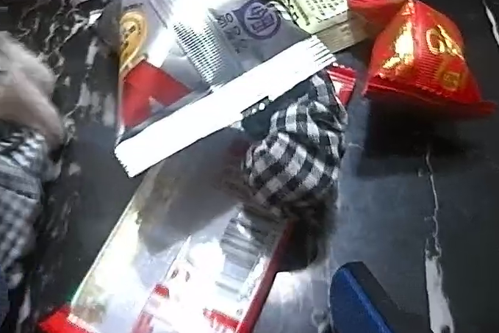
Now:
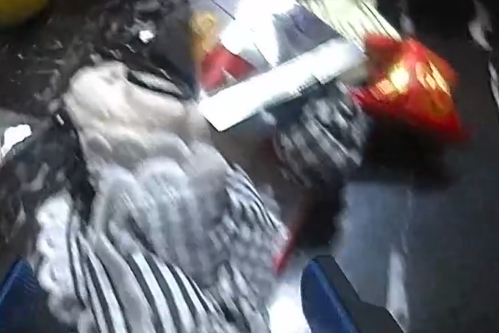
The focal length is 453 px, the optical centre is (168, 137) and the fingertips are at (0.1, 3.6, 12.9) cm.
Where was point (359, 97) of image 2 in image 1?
[355, 77]
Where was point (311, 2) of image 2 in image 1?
out of view
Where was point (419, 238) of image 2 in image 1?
[449, 231]
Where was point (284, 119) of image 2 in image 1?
[254, 131]
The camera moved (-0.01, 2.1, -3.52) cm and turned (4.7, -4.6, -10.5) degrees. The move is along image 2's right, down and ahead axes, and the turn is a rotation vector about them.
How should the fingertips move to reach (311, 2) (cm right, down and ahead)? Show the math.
Match in image 1: out of view, so can't triangulate
Estimated depth ~ 24.2 cm
Right of the camera ~ 8.2 cm
Down from the camera ~ -7.7 cm
Offset = (right, down, depth) - fingertips = (8.2, -7.7, 24.2) - (0.1, 3.6, 12.9) = (8.1, -11.3, 11.3) cm
Between the fingers? no
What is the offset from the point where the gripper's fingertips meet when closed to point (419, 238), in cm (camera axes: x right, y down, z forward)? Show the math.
Match in image 1: (449, 231)
Lens distortion: too large to triangulate
Estimated depth ~ 15.3 cm
Right of the camera ~ 9.7 cm
Down from the camera ~ 3.9 cm
Offset = (right, down, depth) - fingertips = (9.7, 3.9, 15.3) - (0.1, 3.6, 12.9) = (9.6, 0.3, 2.4) cm
Between the fingers? no
